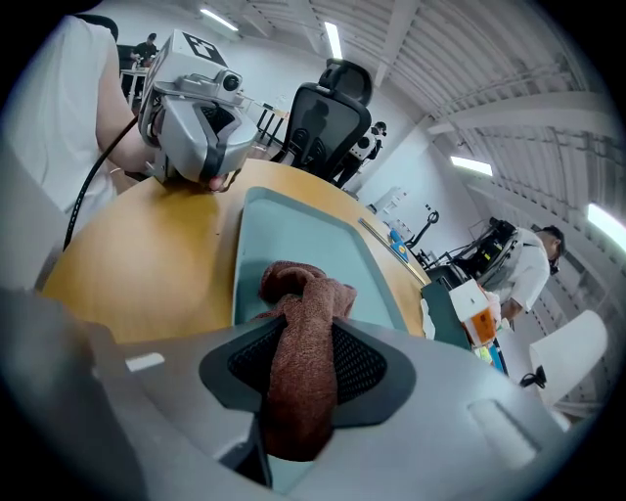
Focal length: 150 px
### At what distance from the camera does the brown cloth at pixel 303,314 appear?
Its depth is about 0.10 metres.

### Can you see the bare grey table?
No

